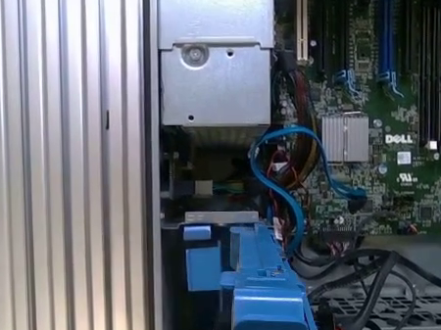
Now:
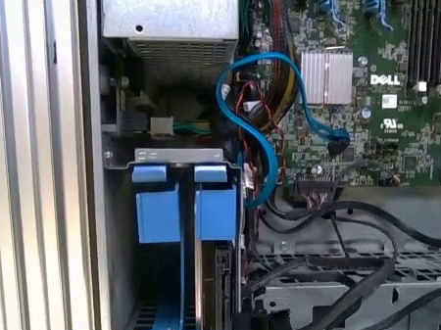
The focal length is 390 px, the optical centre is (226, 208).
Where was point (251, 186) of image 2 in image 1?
[280, 238]
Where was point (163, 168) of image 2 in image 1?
[208, 228]
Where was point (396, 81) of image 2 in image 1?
[409, 140]
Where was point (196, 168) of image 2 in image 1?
[236, 228]
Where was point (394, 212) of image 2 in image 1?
[413, 259]
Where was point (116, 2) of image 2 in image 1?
[173, 99]
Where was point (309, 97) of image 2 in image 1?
[330, 156]
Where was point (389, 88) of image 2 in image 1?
[403, 146]
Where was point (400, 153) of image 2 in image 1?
[416, 204]
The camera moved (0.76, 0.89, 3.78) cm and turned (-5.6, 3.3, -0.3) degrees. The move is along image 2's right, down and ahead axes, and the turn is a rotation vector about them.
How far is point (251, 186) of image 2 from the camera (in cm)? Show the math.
Match in image 1: (280, 238)
Lens distortion: small
Corrected for the turn = (280, 238) rotated by (5.6, -3.3, 0.3) degrees = (257, 200)
Parallax in y = 200 - 186 = 14 px
Pixels from centre = 200 - 208 = -8 px
Depth = (focal length * move down - pixels from centre * move ahead) / parallax = (390 * 0.89 - (-8) * 3.78) / 14 = (347.1 - (-30.24)) / 14 = 377.34 / 14 = 27.0 cm
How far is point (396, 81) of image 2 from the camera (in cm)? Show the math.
Match in image 1: (409, 140)
Lens distortion: small
Corrected for the turn = (409, 140) rotated by (5.6, -3.3, 0.3) degrees = (386, 103)
Parallax in y = 103 - 81 = 22 px
Pixels from centre = 103 - 208 = -105 px
Depth = (focal length * move down - pixels from centre * move ahead) / parallax = (390 * 0.89 - (-105) * 3.78) / 22 = (347.1 - (-396.9)) / 22 = 744 / 22 = 33.8 cm
